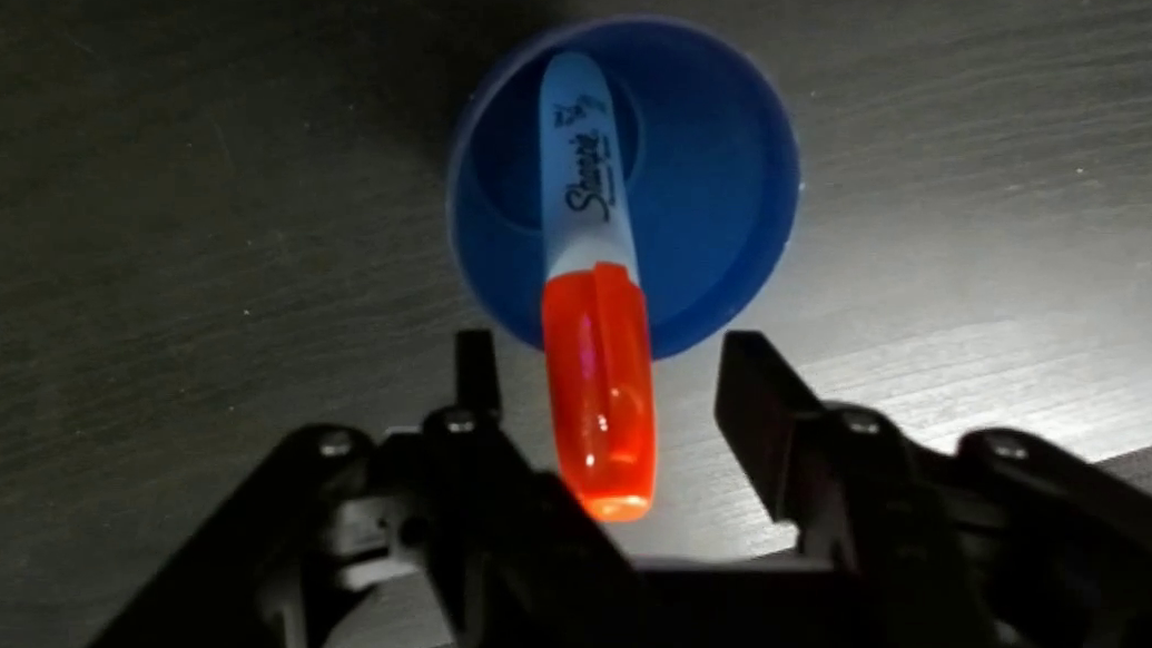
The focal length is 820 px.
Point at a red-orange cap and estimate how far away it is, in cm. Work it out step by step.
Pixel: (596, 310)
Edges: (588, 271), (617, 520)
Span in the image = √((617 - 588)² + (520 - 271)²) = 251 px
Physical span ≈ 5.0 cm
Depth = focal length · physical span / span in the image = 820 · 5.0 / 251 = 16.3 cm
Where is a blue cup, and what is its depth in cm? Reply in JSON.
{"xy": [705, 129], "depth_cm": 20.4}
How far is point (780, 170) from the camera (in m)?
0.174
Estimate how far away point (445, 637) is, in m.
0.302
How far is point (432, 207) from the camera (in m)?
0.251
